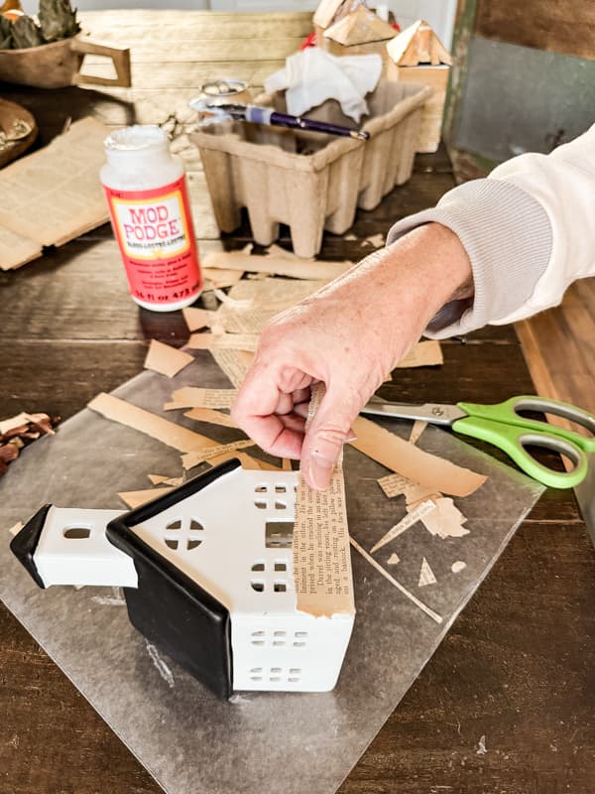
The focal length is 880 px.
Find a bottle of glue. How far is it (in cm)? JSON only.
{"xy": [152, 218], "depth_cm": 71.2}
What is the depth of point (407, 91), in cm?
90.0
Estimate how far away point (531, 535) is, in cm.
59.9
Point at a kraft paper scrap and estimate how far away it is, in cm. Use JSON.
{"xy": [322, 543], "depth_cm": 50.6}
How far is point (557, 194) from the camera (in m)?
0.589
